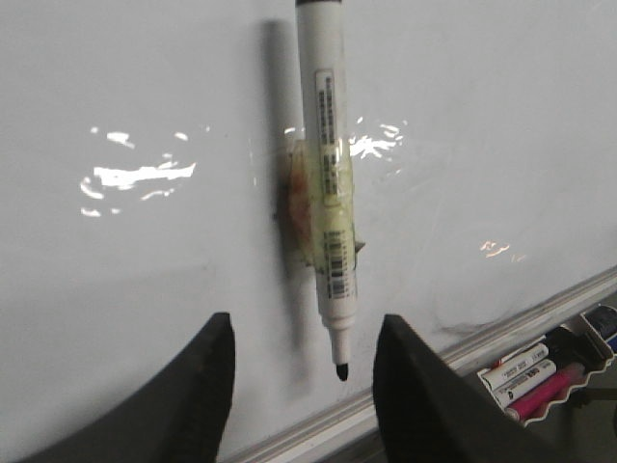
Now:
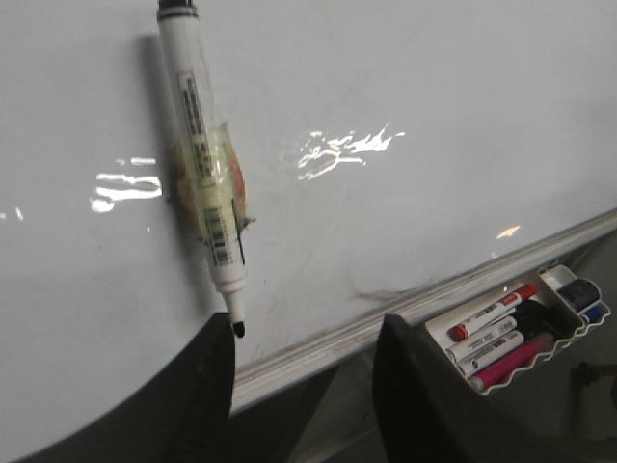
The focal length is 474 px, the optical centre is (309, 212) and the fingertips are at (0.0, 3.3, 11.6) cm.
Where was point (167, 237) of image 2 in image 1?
[269, 258]
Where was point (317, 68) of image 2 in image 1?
[425, 74]
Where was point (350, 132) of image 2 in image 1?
[450, 145]
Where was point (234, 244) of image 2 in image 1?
[351, 274]
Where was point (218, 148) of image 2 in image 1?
[347, 161]
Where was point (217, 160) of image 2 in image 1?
[345, 175]
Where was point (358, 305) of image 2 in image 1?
[439, 339]
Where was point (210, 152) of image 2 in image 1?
[340, 166]
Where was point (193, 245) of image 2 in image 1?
[293, 268]
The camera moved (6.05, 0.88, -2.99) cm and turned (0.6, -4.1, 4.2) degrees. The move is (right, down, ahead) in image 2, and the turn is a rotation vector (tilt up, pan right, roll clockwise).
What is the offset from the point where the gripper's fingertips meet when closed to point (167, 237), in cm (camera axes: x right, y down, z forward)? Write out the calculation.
Same point in image 1: (269, 258)
Lens distortion: small
Without the rotation = (269, 258) rotated by (-0.6, 4.1, -4.2) degrees = (307, 264)
Disparity in x = 307 - 167 = 140 px
Pixels from centre = 307 - 309 = -2 px
Depth = (focal length · move right - pixels from centre · move ahead) / disparity = (474 · 6.05 - (-2) · (-2.99)) / 140 = (2867.7 - 5.98) / 140 = 2861.72 / 140 = 20.4 cm
Right of the camera = (x - centre x) · depth / focal length = (167 - 309) · 20.4 / 474 = -6.1 cm
Down from the camera = (y - centre y) · depth / focal length = (237 - 212) · 20.4 / 474 = 1.1 cm
Offset = (right, down, depth) - fingertips = (-6.1, 1.1, 20.4) - (0.0, 3.3, 11.6) = (-6.1, -2.2, 8.8) cm
Between the fingers? no
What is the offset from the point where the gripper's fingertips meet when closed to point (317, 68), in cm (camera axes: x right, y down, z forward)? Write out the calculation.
Same point in image 1: (425, 74)
Lens distortion: small
Without the rotation = (425, 74) rotated by (-0.6, 4.1, -4.2) degrees = (451, 67)
Disparity in x = 451 - 317 = 134 px
Pixels from centre = 451 - 309 = 142 px
Depth = (focal length · move right - pixels from centre · move ahead) / disparity = (474 · 6.05 - 142 · (-2.99)) / 134 = (2867.7 - (-424.58)) / 134 = 3292.28 / 134 = 24.6 cm
Right of the camera = (x - centre x) · depth / focal length = (317 - 309) · 24.6 / 474 = 0.4 cm
Down from the camera = (y - centre y) · depth / focal length = (68 - 212) · 24.6 / 474 = -7.5 cm
Offset = (right, down, depth) - fingertips = (0.4, -7.5, 24.6) - (0.0, 3.3, 11.6) = (0.4, -10.8, 13.0) cm
Between the fingers? no
